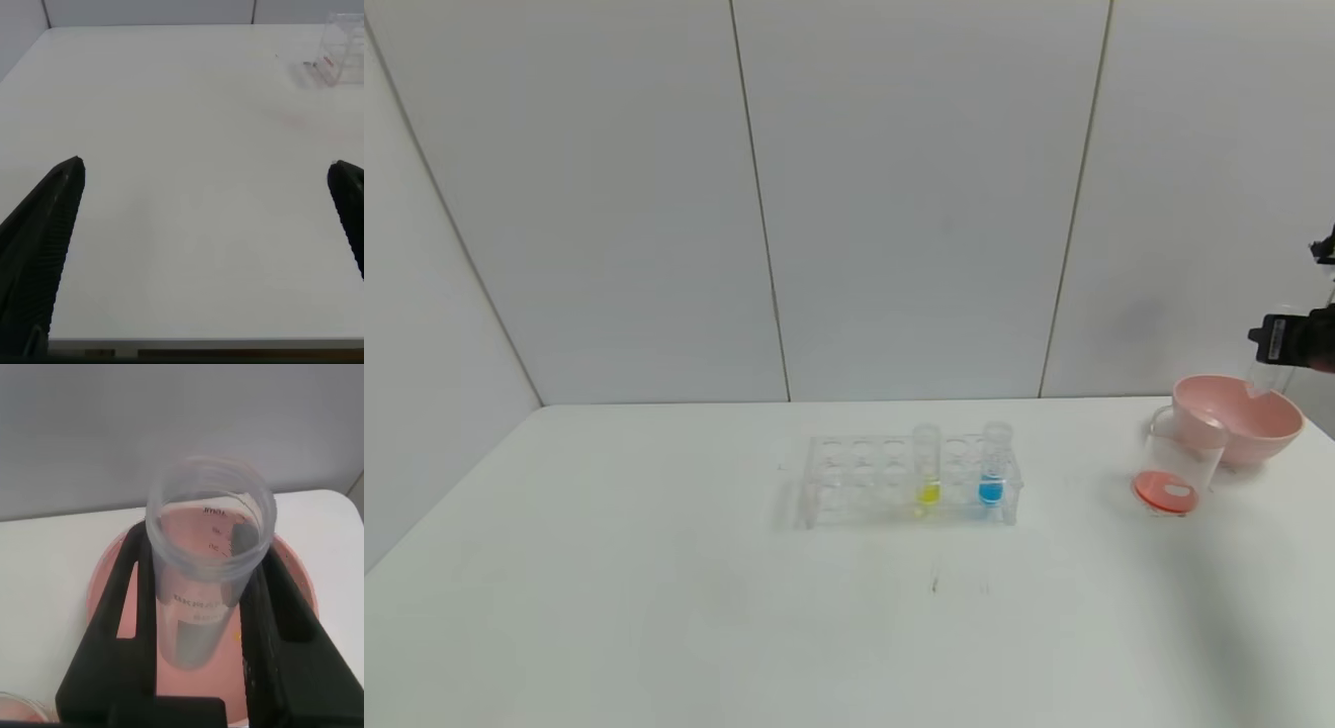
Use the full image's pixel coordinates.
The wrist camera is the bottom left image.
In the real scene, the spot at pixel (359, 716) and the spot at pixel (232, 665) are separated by 18.8 centimetres, point to point.
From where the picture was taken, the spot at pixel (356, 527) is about 33.0 centimetres away.
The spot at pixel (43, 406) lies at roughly 22.5 centimetres from the camera.
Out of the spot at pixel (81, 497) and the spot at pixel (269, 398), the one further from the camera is the spot at pixel (81, 497).
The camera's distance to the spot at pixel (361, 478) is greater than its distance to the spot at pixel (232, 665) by 11.1 centimetres.
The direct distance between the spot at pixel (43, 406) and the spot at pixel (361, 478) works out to 30.9 centimetres.
